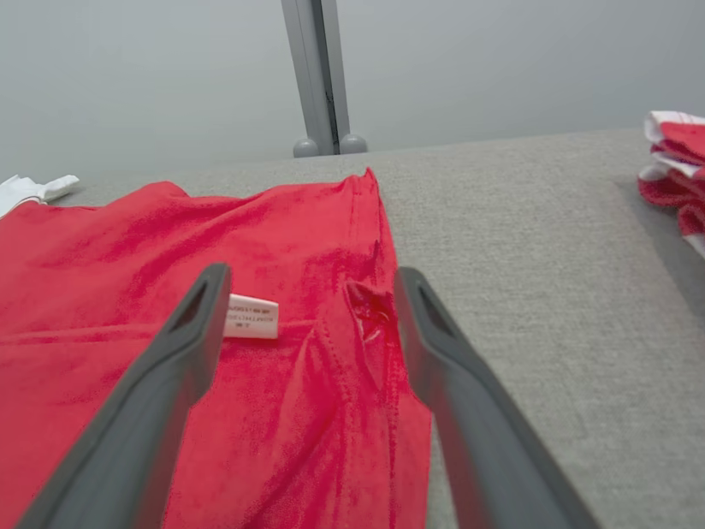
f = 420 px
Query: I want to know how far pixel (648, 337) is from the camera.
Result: 0.169 m
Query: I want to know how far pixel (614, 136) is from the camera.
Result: 0.314 m
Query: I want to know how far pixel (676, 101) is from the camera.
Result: 0.553 m
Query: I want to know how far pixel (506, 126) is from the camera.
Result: 0.587 m
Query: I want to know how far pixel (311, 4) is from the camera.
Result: 0.508 m
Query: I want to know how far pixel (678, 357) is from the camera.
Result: 0.162 m
